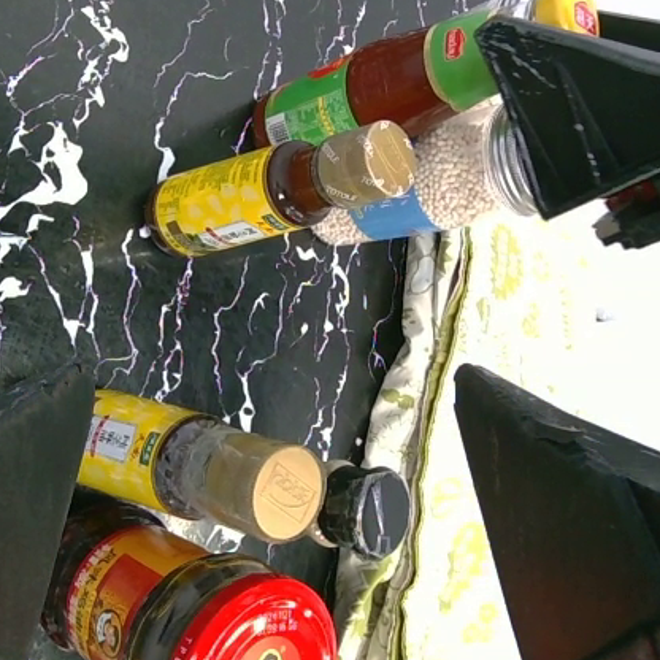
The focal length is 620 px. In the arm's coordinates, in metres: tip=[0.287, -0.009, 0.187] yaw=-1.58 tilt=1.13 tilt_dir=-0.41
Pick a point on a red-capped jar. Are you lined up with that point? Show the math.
Red-capped jar: pixel (140, 597)
Where the gripper would land, going straight down: (32, 366)
Gap right in the image ≈ 0.013 m
Gap up in the image ≈ -0.080 m
Image right, in the arm's axes = (cos(yaw), sin(yaw)) = (cos(-1.58), sin(-1.58)) = (-0.009, -1.000)
Image up, in the arm's axes = (-sin(yaw), cos(yaw)) = (1.000, -0.009)
Move = gap right × image right + gap up × image up = 0.013 × (-0.009, -1.000) + (-0.080) × (1.000, -0.009) = (-0.080, -0.012) m
New position = tip + move = (0.287, -0.009) + (-0.080, -0.012) = (0.207, -0.021) m
Length of the move = √((-0.080)² + (-0.012)²) = 0.081 m
Lined up (within 0.02 m)? 0.081 ≥ 0.02, so no
